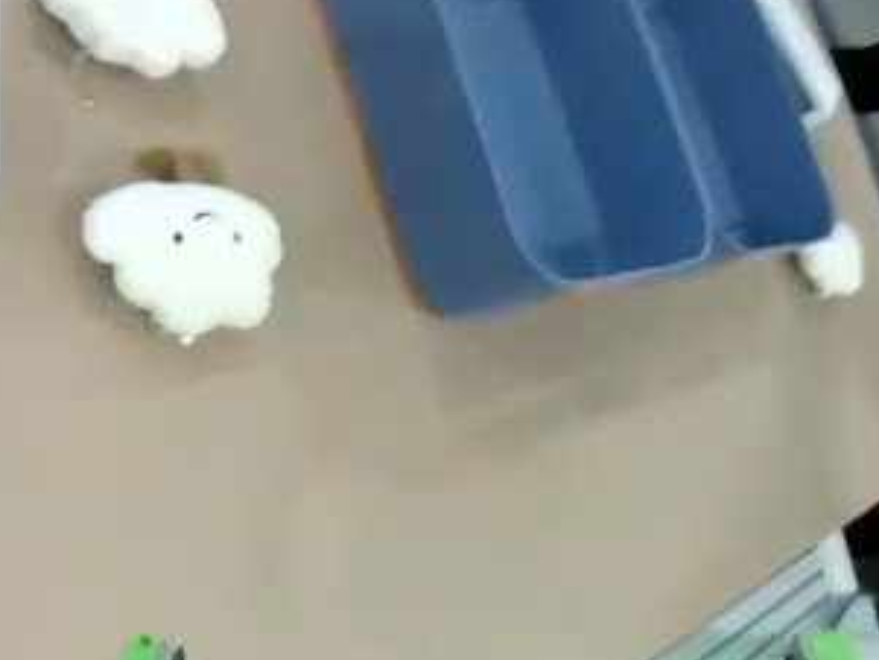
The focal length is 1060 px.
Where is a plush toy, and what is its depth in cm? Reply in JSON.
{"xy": [194, 249], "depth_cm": 47.1}
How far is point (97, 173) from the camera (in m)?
0.491
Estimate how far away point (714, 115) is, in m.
0.861
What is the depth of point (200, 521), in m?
0.480
